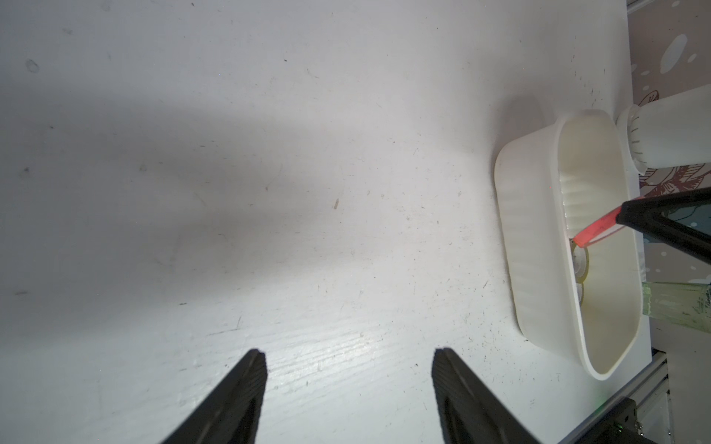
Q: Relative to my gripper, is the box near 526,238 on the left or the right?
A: right
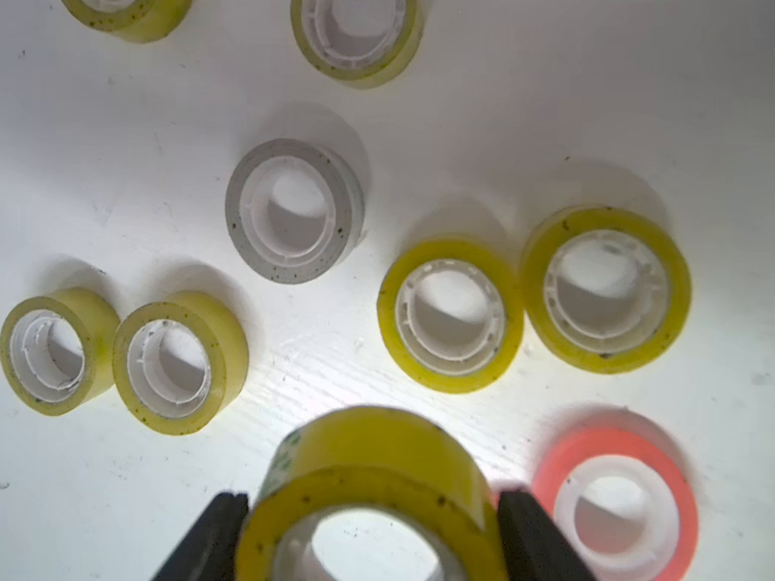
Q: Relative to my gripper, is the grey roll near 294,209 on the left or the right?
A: left
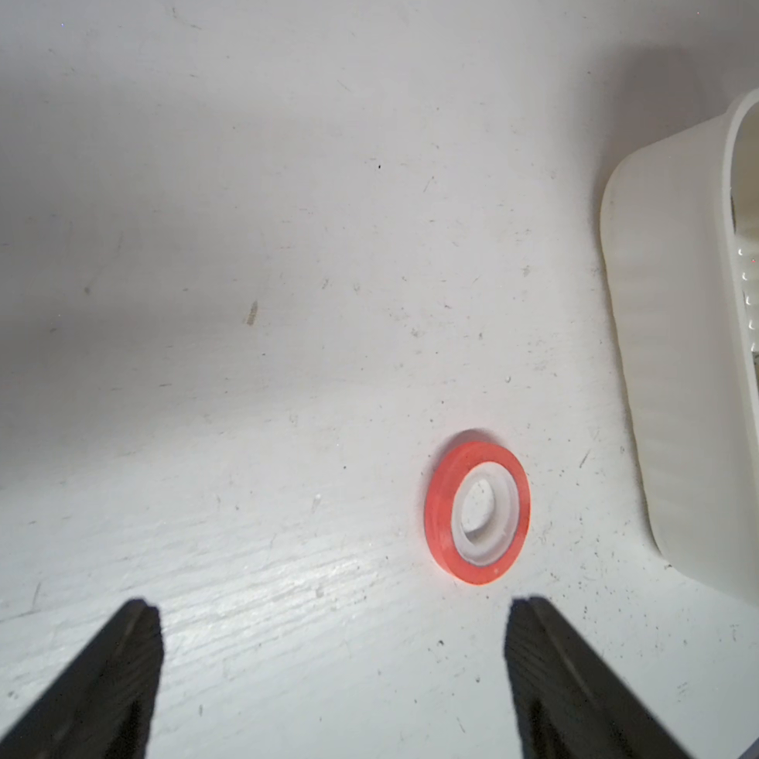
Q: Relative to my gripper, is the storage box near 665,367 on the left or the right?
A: right
